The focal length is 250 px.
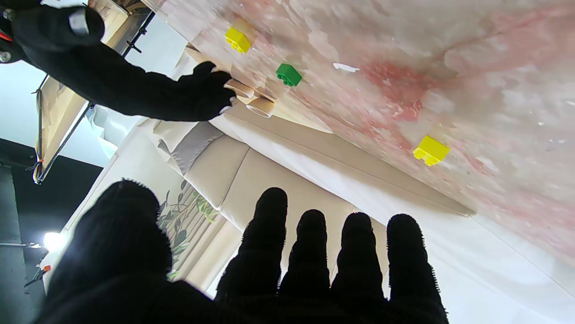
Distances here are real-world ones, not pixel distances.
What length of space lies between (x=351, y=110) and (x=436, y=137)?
138 millimetres

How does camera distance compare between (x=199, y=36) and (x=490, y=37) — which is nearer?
(x=490, y=37)

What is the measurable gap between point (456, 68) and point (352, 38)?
9.1 centimetres

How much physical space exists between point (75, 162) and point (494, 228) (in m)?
4.836

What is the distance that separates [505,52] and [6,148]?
191.61 inches

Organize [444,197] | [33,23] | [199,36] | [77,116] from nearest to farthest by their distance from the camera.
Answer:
1. [33,23]
2. [444,197]
3. [199,36]
4. [77,116]

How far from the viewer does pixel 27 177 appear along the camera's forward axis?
10.340 ft

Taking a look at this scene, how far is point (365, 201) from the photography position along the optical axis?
0.567 metres

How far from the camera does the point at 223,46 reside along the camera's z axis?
54.6 centimetres

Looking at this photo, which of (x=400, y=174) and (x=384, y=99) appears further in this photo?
(x=400, y=174)

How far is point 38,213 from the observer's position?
118.87 inches

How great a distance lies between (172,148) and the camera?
932 mm

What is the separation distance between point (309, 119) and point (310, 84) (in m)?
0.254

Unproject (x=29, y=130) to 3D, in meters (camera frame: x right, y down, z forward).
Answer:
(-3.405, -0.454, 3.136)

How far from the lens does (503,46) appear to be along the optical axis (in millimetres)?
140

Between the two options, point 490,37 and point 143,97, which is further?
point 143,97

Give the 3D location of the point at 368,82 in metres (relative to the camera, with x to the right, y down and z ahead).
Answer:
(0.088, -0.095, 0.279)

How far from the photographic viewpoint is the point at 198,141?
0.899 m

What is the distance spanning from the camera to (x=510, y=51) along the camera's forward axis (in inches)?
5.51

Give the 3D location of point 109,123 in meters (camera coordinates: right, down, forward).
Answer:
(-1.777, -0.410, 2.390)

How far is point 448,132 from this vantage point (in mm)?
268

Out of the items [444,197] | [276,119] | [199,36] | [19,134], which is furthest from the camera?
[19,134]

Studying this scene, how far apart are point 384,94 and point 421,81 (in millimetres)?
67
